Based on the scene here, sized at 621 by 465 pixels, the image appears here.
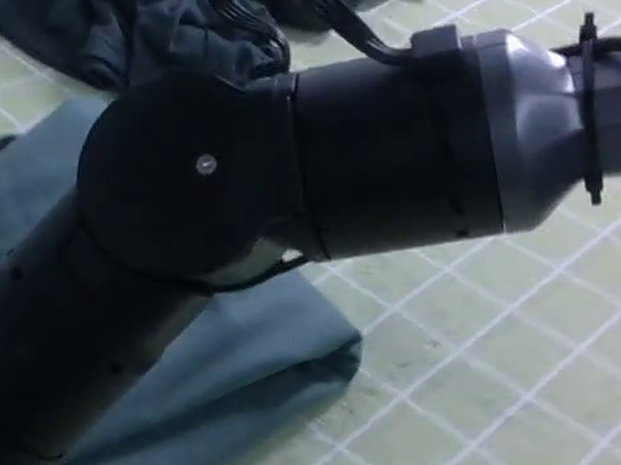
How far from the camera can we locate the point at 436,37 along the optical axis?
36.2 cm

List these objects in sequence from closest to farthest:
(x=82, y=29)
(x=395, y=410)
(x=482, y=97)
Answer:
(x=482, y=97) → (x=395, y=410) → (x=82, y=29)

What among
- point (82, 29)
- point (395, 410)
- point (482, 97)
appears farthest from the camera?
point (82, 29)

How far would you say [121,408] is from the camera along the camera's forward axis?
485mm

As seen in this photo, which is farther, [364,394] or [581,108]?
[364,394]

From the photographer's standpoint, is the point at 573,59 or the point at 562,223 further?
the point at 562,223

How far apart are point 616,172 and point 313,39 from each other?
49.8 centimetres

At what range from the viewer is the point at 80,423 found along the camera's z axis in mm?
362

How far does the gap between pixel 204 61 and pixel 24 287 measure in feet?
1.35

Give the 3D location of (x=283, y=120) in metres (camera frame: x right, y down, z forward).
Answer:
(-0.008, -0.032, 0.339)

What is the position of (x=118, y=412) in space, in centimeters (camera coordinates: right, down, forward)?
(-8.0, 7.5, 48.4)

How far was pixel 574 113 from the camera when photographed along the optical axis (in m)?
0.35

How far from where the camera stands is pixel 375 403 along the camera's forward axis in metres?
0.57

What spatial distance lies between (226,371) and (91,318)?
175 millimetres

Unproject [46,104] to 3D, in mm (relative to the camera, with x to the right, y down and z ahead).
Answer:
(-162, -79, 715)

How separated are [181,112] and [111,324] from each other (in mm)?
66

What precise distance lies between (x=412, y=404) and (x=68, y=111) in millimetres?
239

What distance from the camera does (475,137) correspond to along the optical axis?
34.2 centimetres

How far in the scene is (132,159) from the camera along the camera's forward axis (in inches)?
13.34

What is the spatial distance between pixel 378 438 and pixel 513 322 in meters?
0.12

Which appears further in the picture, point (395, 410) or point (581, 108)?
point (395, 410)

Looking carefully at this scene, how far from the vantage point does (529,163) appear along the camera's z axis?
0.35m

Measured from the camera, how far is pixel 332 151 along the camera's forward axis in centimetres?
34.2
